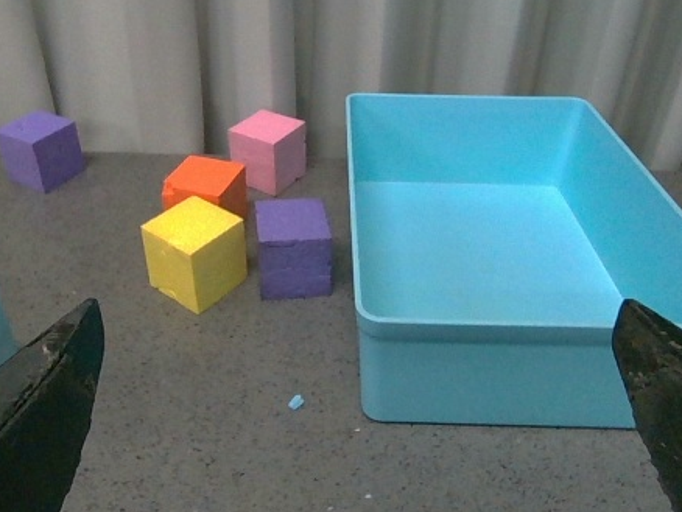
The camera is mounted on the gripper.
### At the same distance, could all of the turquoise plastic bin near column 506, row 217 be captured in a frame sized to just contain the yellow foam cube near column 195, row 240?
no

### If a sorter got both items wrong, which would it have put in the 'large' bin: the turquoise plastic bin near column 506, row 217 or the yellow foam cube near column 195, row 240?
the yellow foam cube

### Were the turquoise plastic bin near column 506, row 217 exchanged with an item placed at the very middle of the picture, in which direction, left or right, would the turquoise plastic bin near column 506, row 217 be carried?
left

